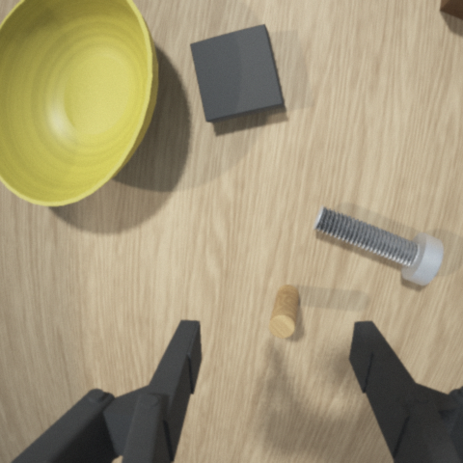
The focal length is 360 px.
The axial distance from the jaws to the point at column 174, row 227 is 6.8 inches.
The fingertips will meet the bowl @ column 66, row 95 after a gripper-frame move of 7.2 inches to the left, 5.0 inches up and 7.3 inches forward.
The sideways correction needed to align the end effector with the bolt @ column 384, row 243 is 3.3 inches to the right.
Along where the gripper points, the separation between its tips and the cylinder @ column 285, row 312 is 4.1 inches.
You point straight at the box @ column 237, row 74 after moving 0.8 inches to the left and 4.9 inches up.
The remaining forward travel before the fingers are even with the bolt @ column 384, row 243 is 4.6 inches.
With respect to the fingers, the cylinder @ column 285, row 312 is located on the right.
